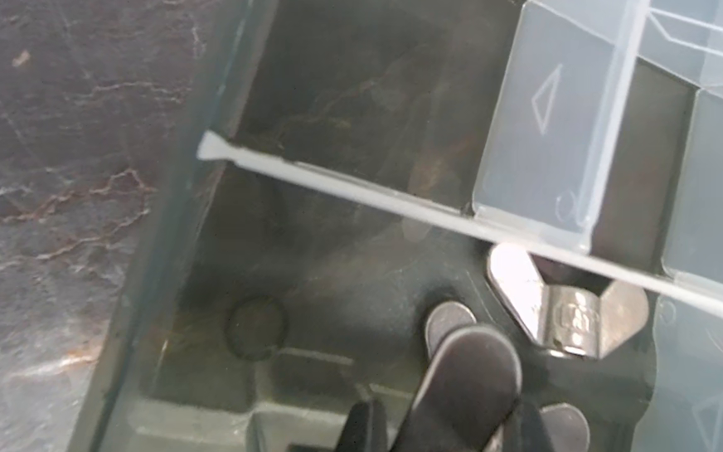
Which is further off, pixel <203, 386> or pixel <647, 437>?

pixel <647, 437>

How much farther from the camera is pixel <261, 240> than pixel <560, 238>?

~36 mm

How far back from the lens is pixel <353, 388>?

~158 mm

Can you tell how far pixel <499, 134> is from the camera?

~150 mm

